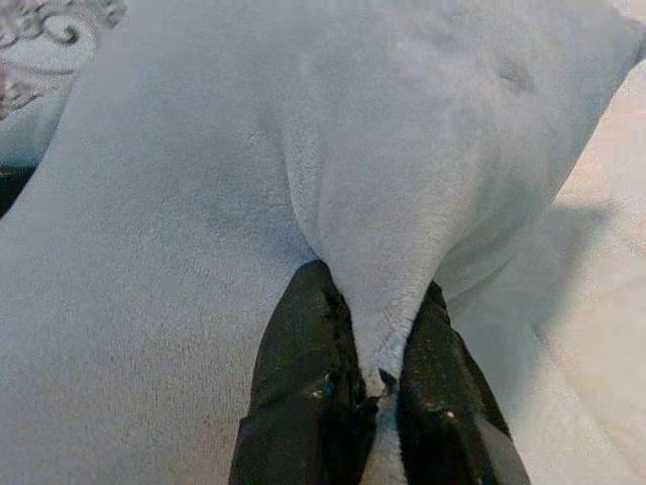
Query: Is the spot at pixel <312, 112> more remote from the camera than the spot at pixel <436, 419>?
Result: yes
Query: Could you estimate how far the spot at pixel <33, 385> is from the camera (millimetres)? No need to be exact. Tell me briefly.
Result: I'd say 100 mm.
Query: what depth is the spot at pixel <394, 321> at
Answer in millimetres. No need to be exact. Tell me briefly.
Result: The camera is 67 mm from the spot at pixel <394, 321>.
